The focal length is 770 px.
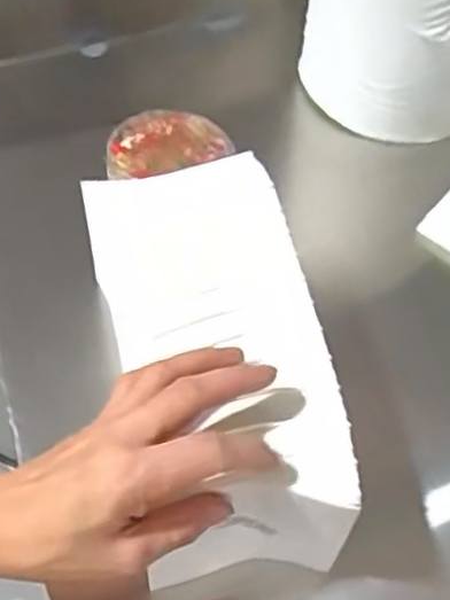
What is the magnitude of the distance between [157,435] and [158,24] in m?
0.515

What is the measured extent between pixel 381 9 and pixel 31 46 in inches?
12.78

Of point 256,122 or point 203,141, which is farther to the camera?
point 256,122

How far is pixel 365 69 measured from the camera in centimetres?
65.1

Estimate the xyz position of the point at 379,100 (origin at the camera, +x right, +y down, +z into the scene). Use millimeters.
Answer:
(129, -165, 662)

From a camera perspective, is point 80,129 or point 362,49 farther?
point 80,129

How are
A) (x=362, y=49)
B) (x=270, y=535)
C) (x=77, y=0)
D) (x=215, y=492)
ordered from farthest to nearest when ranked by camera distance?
(x=77, y=0) → (x=362, y=49) → (x=270, y=535) → (x=215, y=492)

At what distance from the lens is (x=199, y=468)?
0.344 metres

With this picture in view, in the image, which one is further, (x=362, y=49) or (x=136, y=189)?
(x=362, y=49)

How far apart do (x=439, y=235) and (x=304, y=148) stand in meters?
0.179

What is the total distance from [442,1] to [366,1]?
6.2cm

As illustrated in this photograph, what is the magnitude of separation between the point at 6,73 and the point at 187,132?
272 millimetres

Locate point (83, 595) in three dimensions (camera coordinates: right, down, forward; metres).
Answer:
(-0.100, 0.210, 0.533)

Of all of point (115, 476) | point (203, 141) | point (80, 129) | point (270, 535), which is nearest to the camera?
point (115, 476)

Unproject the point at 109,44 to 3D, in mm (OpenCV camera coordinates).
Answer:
(-110, -243, 759)

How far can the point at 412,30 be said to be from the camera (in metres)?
0.594

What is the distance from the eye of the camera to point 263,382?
1.274 ft

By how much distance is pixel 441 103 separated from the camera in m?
0.665

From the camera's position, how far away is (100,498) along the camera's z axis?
13.17 inches

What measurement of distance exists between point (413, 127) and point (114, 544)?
485 millimetres

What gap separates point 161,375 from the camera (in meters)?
0.377

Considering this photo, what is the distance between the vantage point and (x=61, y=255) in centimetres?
121.8

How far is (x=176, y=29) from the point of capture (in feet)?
2.504
